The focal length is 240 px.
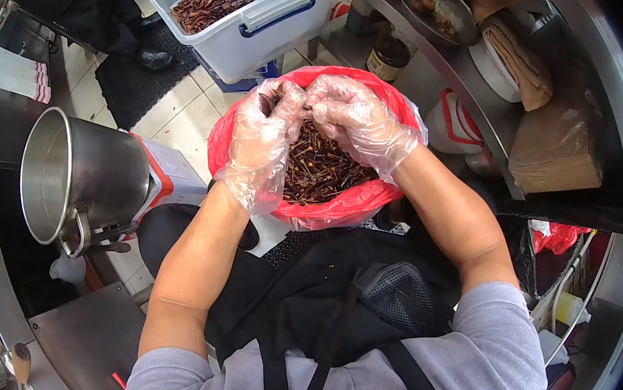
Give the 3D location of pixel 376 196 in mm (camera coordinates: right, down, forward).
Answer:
(101, 2, 365)

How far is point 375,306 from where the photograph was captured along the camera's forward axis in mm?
323

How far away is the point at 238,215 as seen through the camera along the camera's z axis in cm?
28.8

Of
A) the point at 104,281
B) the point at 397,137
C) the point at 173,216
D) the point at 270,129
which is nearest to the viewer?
the point at 270,129

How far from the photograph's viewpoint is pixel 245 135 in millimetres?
251

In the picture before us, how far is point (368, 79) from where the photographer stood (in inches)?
12.84

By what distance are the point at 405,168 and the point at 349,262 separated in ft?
0.763

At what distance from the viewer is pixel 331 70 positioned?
32.4 cm

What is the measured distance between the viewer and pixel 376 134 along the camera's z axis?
0.262 meters

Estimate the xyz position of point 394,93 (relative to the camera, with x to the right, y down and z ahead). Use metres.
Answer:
(0.130, -0.156, 0.335)

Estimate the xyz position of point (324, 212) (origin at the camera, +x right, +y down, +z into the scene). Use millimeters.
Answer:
(20, 26, 364)

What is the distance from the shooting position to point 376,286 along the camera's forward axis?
296 mm

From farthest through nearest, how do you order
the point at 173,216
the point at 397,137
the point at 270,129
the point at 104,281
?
1. the point at 104,281
2. the point at 173,216
3. the point at 397,137
4. the point at 270,129

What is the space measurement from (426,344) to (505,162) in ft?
1.227

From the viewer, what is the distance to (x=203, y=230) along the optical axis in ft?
0.885

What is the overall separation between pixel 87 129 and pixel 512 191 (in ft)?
2.736

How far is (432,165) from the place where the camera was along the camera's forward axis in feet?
0.923

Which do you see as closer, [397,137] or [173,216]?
[397,137]

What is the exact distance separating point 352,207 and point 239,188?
17.9 cm

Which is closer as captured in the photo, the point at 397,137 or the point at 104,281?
the point at 397,137

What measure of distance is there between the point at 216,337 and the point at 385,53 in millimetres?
745

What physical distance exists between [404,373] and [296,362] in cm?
12.8
